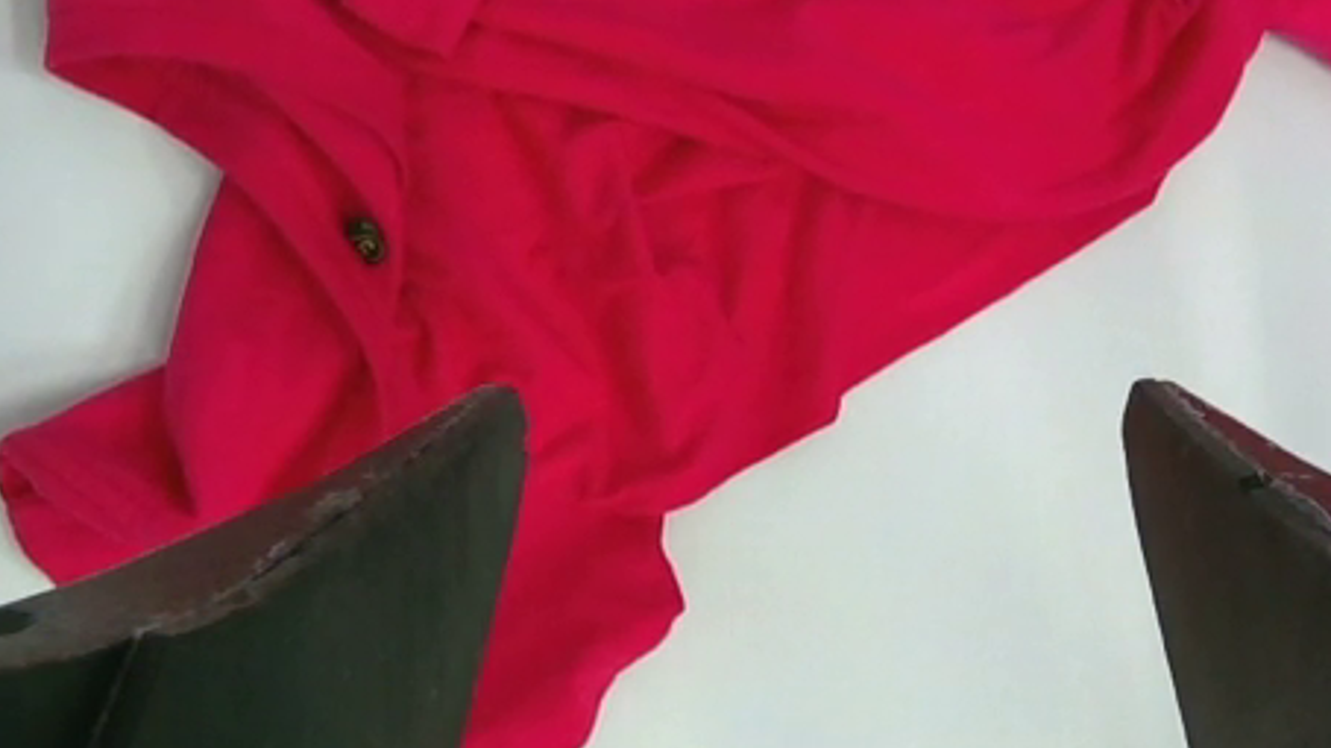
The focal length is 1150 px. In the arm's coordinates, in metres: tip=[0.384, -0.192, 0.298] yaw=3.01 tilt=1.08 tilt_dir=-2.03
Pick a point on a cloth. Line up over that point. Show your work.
Cloth: pixel (611, 124)
Going straight down, the gripper lands at: (400, 401)
Error right in the picture ≈ 0.069 m
Error up in the picture ≈ 0.102 m
Picture right, in the arm's axes = (cos(yaw), sin(yaw)) = (cos(3.01), sin(3.01)) = (-0.991, 0.131)
Picture up, in the arm's axes = (-sin(yaw), cos(yaw)) = (-0.131, -0.991)
Move = error right · picture right + error up · picture up = 0.069 · (-0.991, 0.131) + 0.102 · (-0.131, -0.991) = (-0.082, -0.092) m
Target = tip + move = (0.384, -0.192) + (-0.082, -0.092) = (0.302, -0.284) m
Length of the move = √((-0.082)² + (-0.092)²) = 0.123 m
Lined up to begin with (within 0.02 m)? 0.123 ≥ 0.02, so no
